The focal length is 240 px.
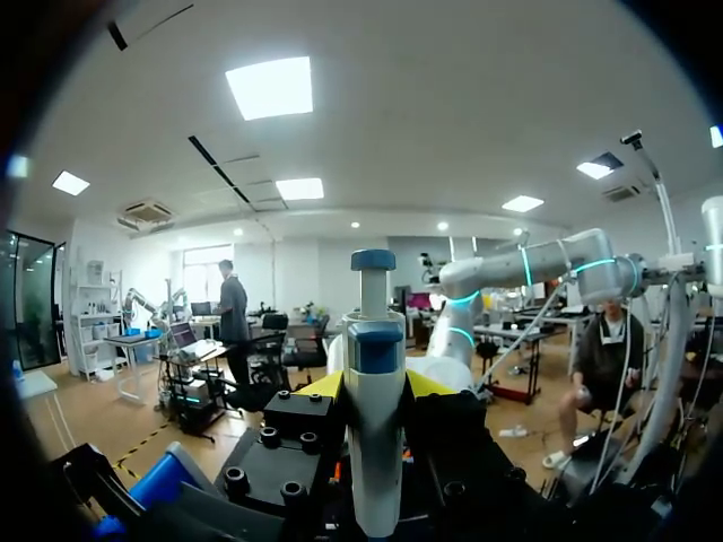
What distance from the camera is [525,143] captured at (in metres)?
1.855

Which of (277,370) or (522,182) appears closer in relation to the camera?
(277,370)

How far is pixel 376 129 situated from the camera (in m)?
1.869

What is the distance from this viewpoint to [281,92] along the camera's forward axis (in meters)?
1.191

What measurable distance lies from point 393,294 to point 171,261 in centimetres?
578.9

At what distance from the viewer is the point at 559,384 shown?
2003 mm

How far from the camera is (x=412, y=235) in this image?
5563 mm

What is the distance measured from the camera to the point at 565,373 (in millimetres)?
2235

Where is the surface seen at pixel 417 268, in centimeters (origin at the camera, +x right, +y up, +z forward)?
(103.8, 34.2, 556.4)

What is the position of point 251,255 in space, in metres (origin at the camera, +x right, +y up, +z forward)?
(-2.744, 0.610, 4.900)

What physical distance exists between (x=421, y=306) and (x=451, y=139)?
3.981 meters

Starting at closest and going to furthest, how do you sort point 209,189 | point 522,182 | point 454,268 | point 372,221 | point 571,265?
point 571,265 < point 454,268 < point 209,189 < point 522,182 < point 372,221

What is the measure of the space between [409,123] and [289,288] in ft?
13.381

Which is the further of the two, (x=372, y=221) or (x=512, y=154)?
(x=372, y=221)

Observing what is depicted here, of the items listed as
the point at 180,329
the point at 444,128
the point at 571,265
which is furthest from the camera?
the point at 444,128

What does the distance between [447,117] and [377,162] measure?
1.024 m

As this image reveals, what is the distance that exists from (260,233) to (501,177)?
4395 millimetres

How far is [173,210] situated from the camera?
105.27 inches

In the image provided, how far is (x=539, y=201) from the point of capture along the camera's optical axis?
11.203 feet

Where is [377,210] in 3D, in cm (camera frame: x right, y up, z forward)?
(8.0, 121.5, 391.5)

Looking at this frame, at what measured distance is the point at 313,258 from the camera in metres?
5.071

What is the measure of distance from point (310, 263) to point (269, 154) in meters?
3.159

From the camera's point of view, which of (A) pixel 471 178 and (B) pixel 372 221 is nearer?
(A) pixel 471 178
